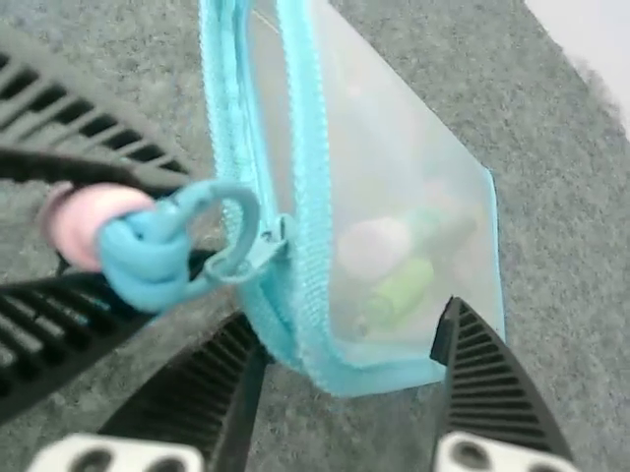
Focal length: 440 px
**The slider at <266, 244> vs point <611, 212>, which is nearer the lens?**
the slider at <266, 244>

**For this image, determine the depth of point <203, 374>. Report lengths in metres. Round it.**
0.10 metres

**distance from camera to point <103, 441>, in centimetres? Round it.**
7 centimetres

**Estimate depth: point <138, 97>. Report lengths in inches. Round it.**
10 inches

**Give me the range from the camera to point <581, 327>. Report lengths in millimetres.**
291 millimetres

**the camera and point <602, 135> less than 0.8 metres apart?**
yes

